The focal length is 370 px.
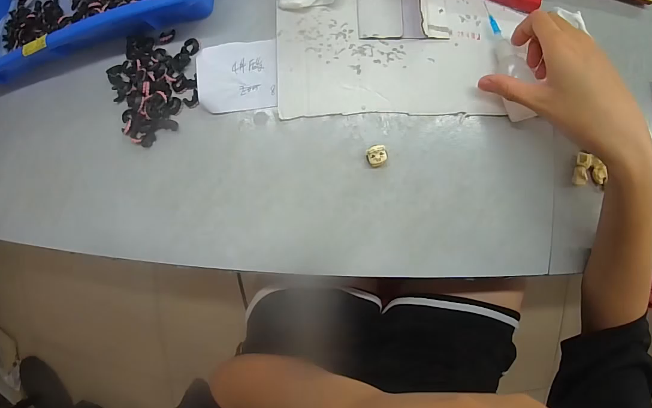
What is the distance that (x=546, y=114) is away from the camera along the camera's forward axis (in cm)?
21.0

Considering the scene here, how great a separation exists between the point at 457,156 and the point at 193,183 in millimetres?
222

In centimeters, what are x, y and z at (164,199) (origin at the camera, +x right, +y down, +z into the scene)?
(-14.4, -0.3, 30.8)

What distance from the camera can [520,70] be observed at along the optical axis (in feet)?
0.83

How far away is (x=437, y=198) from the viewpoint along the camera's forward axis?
28.6 centimetres

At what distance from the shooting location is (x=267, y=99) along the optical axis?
294 mm

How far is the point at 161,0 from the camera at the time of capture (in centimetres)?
23.8

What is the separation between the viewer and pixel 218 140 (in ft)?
0.98

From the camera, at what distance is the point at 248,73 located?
29.1 cm

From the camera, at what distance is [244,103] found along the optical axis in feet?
0.97

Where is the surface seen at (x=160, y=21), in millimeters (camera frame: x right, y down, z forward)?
(-147, -164, 278)

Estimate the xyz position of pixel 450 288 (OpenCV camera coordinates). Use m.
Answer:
(0.158, 0.106, 0.440)

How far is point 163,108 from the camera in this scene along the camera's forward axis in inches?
11.62
